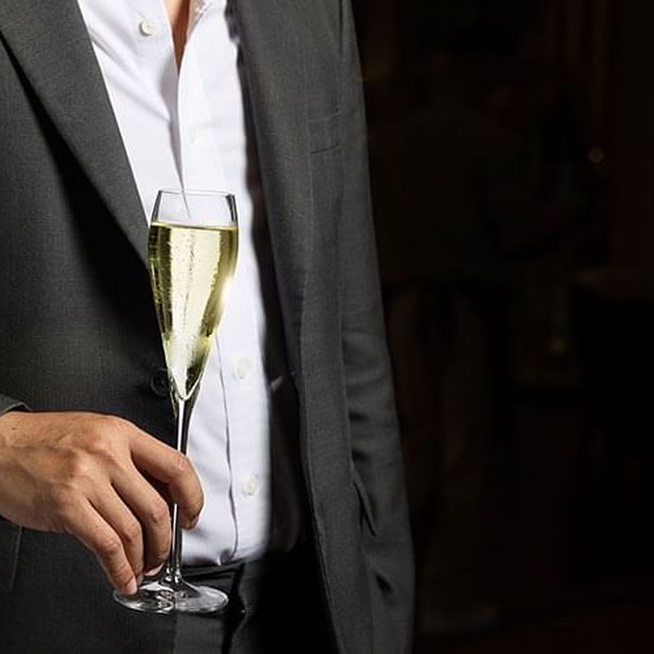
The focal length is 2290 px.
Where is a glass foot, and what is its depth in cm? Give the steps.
Location: (173, 597)
Edge pixels: (115, 595), (226, 599)
Span in the image = sqrt((226 - 115)^2 + (599 - 595)^2) = 111 px
Actual span: about 6.2 cm
Distance = focal length * actual span / span in the image = 2290 * 6.2 / 111 = 127.9 cm
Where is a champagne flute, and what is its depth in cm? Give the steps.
Location: (186, 347)
Edge pixels: (170, 610), (194, 194)
Span in the image = sqrt((194 - 170)^2 + (610 - 194)^2) = 417 px
Actual span: about 22.8 cm
Distance = focal length * actual span / span in the image = 2290 * 22.8 / 417 = 125.2 cm
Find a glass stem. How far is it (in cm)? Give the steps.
Location: (175, 525)
Edge pixels: (173, 581), (183, 399)
Span in the image = sqrt((183 - 173)^2 + (581 - 399)^2) = 182 px
Actual span: about 10.1 cm
Distance = focal length * actual span / span in the image = 2290 * 10.1 / 182 = 127.1 cm
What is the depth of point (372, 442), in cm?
170.3
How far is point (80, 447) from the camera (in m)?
1.206
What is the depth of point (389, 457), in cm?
171.7
